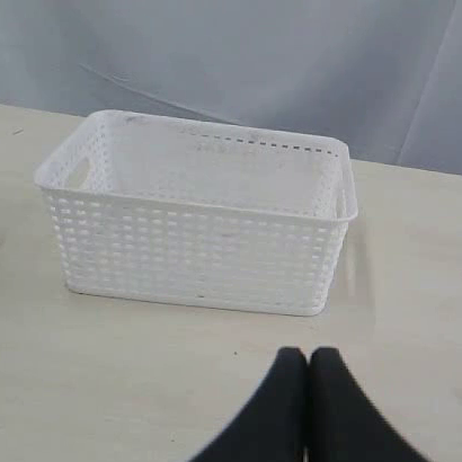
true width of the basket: 196 mm
